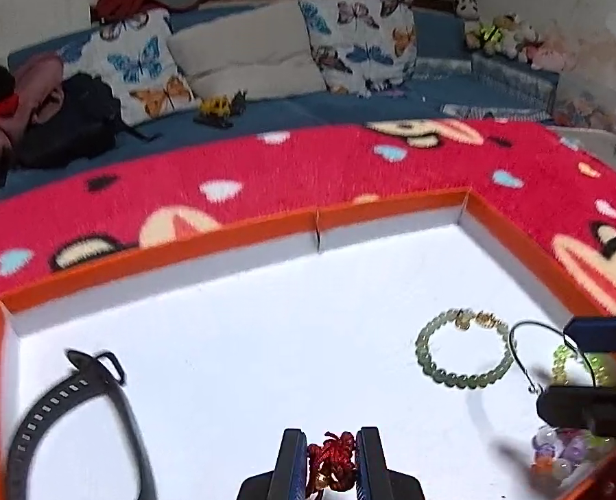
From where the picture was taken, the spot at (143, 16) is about 136.5cm away.
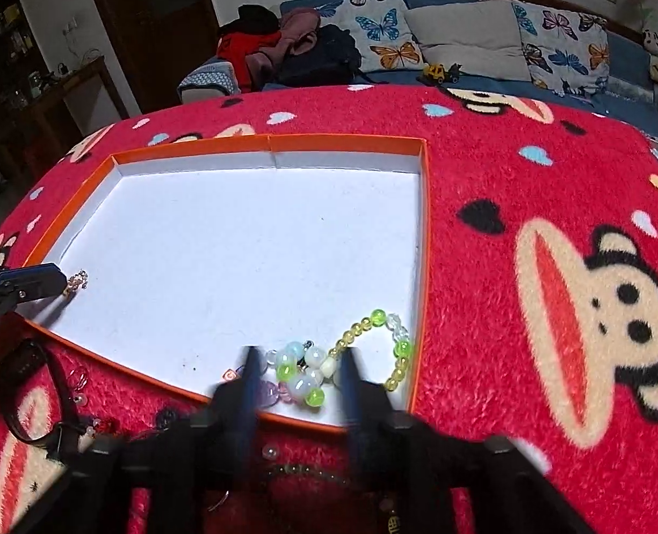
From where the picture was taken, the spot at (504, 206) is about 20.4cm away.
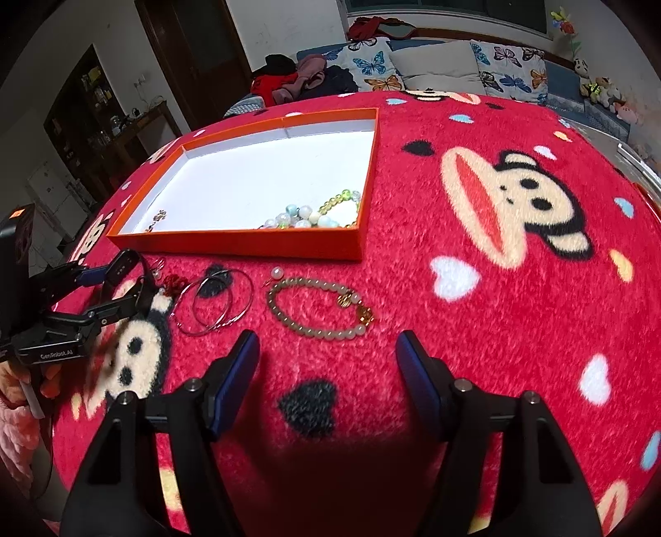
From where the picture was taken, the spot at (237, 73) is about 164.0cm away.
